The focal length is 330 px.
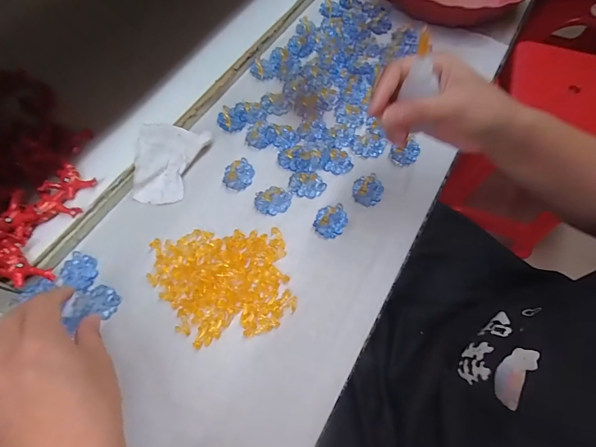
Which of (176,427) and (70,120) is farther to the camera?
(70,120)

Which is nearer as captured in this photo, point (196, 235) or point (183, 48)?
point (196, 235)

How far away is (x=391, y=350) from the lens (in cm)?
38.5

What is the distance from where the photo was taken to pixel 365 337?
11.33 inches

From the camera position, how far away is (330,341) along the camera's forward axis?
285 mm

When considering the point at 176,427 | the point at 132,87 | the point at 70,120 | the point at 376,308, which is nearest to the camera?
the point at 176,427

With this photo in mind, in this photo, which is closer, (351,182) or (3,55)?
(351,182)

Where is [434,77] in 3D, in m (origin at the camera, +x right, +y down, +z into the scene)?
(0.098, -0.105, 0.237)

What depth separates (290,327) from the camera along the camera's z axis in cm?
28.8

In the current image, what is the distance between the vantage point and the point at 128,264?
1.033ft

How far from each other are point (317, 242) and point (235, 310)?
0.323ft

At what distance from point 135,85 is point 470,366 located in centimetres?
106.3

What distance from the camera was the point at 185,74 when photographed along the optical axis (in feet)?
2.964

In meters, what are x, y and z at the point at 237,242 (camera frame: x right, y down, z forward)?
(-0.058, 0.018, 0.318)

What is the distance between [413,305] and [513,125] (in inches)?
9.24

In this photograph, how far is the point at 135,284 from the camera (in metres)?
0.306

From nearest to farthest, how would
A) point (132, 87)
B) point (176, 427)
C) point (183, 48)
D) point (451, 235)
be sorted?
point (176, 427) < point (451, 235) < point (183, 48) < point (132, 87)

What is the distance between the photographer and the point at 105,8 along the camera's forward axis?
763 mm

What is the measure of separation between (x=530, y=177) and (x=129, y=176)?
0.380 metres

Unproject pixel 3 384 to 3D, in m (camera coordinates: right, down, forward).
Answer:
(-0.165, 0.090, 0.184)

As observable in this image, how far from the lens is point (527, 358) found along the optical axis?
0.216 metres

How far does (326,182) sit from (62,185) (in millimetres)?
259
